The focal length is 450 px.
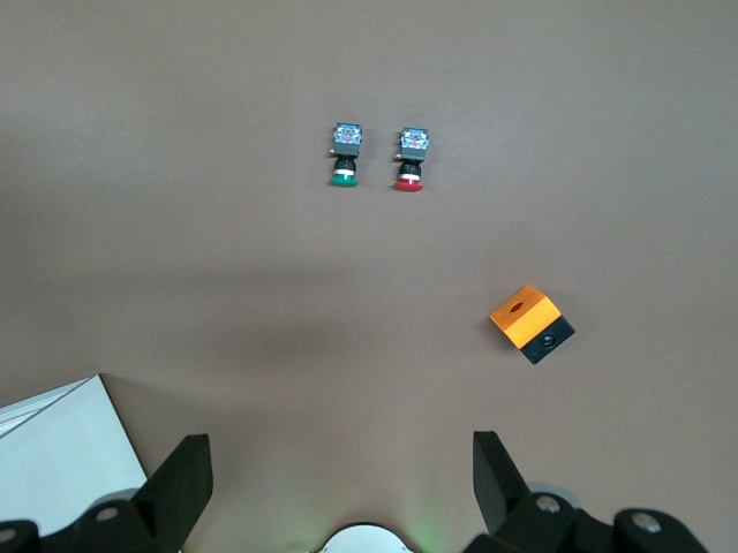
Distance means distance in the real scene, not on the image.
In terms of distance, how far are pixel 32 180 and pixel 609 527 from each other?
763 mm

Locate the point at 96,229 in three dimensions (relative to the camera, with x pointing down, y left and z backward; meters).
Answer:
(-0.069, 0.393, -0.631)

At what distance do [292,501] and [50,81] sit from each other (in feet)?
2.318

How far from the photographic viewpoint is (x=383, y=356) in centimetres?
66.9

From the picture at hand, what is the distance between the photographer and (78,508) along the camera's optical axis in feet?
1.820

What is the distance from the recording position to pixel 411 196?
0.623m

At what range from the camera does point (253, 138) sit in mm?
608

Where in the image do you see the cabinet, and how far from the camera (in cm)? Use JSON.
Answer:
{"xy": [59, 451], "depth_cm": 55.4}

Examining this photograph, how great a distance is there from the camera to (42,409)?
21.88 inches

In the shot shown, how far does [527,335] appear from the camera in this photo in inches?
22.96

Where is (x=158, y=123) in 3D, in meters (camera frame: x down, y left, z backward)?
(-0.211, 0.290, -0.604)

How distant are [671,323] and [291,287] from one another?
0.566m

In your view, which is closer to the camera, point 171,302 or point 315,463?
point 171,302

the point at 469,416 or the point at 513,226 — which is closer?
the point at 513,226

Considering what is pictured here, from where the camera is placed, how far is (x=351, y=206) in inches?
24.64

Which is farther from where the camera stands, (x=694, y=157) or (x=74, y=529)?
(x=694, y=157)

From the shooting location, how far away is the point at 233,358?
0.669 m

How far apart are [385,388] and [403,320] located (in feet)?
0.362
